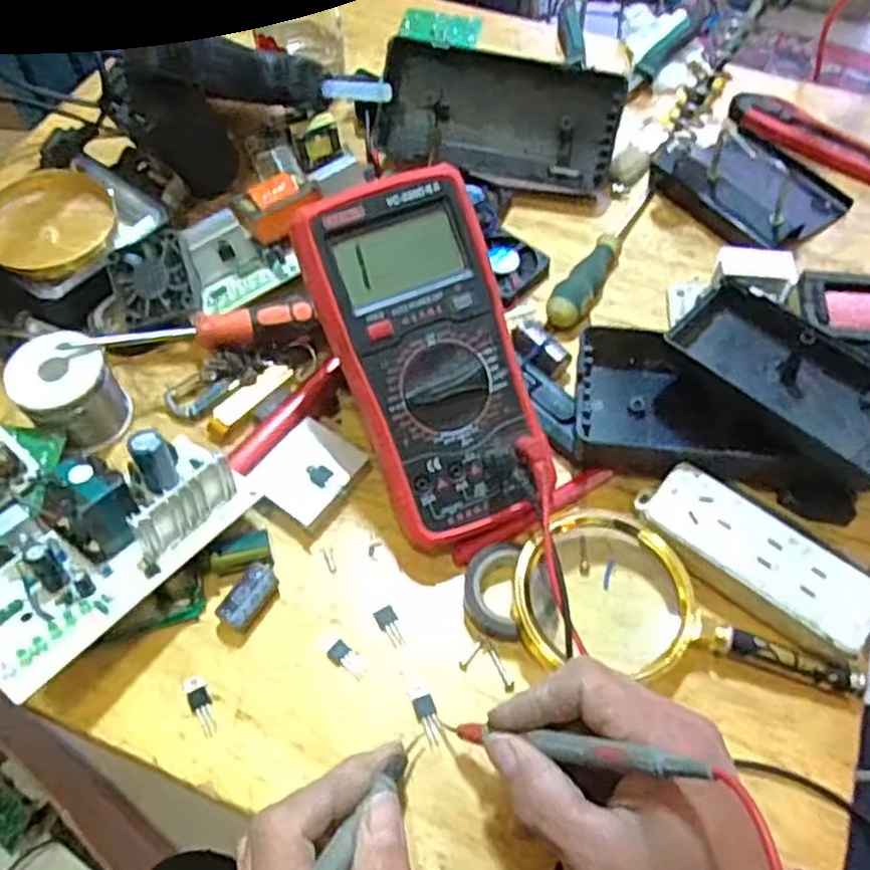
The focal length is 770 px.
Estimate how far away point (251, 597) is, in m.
0.394
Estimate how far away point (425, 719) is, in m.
0.372
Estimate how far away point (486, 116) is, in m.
0.542
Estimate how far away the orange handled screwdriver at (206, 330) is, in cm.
45.6
